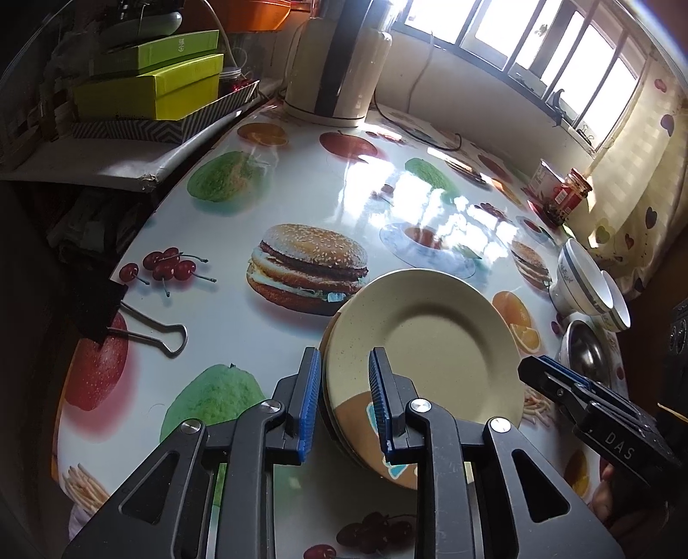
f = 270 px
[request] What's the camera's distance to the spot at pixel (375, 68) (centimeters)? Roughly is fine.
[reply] 29 cm
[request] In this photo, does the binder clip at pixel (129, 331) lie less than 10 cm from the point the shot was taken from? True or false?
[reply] false
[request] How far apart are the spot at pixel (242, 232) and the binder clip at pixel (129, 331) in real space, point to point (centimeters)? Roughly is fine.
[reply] 12 cm
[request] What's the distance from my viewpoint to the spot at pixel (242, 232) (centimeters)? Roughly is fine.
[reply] 20 cm
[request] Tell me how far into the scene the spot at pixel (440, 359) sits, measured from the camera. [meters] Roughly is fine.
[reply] 0.16 m
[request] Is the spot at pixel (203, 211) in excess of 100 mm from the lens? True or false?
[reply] true
